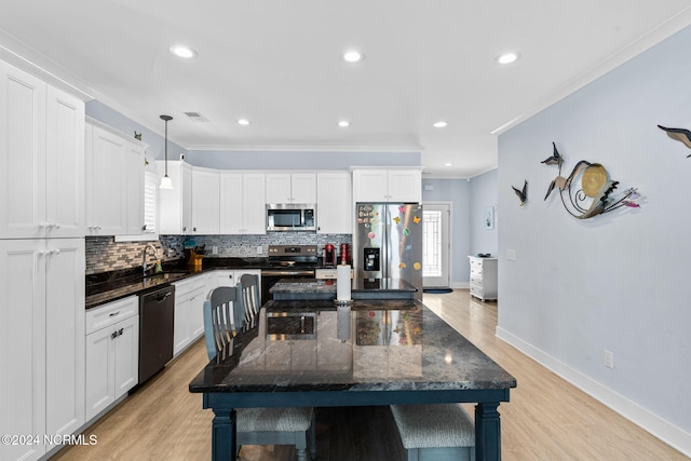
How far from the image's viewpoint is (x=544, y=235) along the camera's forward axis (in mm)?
3457

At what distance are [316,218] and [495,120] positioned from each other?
2700 mm

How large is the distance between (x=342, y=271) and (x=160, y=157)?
3383mm

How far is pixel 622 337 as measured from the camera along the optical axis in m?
2.55

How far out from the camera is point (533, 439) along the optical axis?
2.25 meters

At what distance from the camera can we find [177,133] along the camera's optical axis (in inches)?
179

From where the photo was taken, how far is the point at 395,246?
15.9 feet

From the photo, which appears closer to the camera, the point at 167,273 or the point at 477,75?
the point at 477,75

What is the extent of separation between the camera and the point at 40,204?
193 centimetres

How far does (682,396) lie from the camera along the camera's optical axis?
83.7 inches

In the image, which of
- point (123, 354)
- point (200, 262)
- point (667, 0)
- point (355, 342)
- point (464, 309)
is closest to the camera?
point (355, 342)

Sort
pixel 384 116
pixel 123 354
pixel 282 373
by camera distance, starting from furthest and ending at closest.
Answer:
pixel 384 116
pixel 123 354
pixel 282 373

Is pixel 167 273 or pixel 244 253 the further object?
pixel 244 253

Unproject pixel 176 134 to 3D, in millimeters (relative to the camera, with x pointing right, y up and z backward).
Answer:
(-2309, 1313, -4582)

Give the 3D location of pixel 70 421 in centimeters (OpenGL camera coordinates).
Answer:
(-174, -121, -212)

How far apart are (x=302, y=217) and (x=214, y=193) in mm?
1338

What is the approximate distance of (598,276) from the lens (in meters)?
2.78

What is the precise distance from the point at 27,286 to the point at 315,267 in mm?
3210

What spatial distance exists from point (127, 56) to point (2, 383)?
228 cm

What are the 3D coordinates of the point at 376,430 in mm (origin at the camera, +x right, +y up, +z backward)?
(212, -1374, -2307)

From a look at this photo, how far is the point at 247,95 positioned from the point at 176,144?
2132 mm

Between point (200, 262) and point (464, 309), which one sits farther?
point (464, 309)

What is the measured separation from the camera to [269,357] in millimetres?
1434
